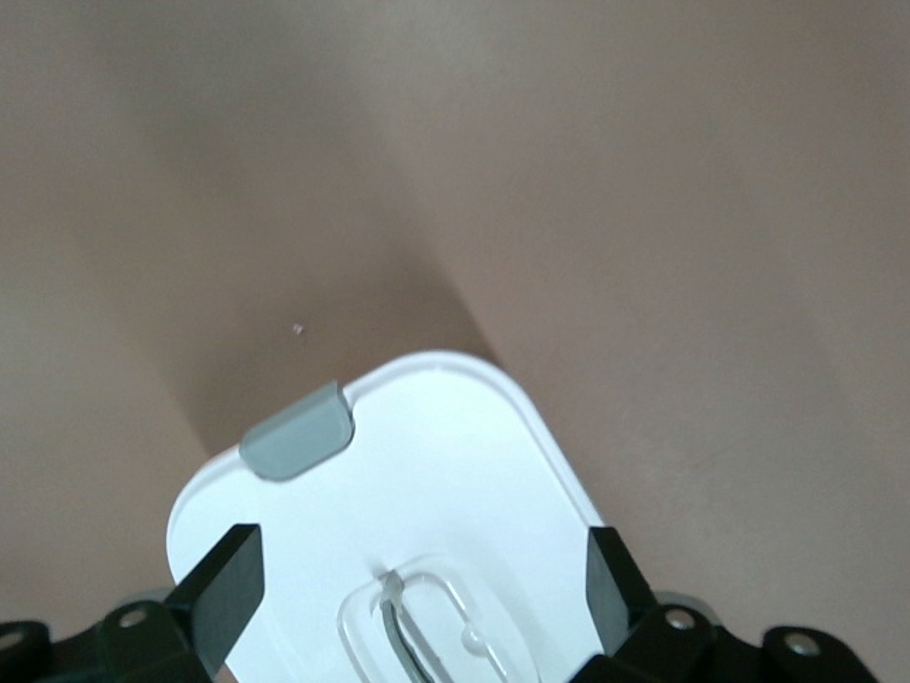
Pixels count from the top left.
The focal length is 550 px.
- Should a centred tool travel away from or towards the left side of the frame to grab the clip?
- Towards.
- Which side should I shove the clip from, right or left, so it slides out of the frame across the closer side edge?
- Right.
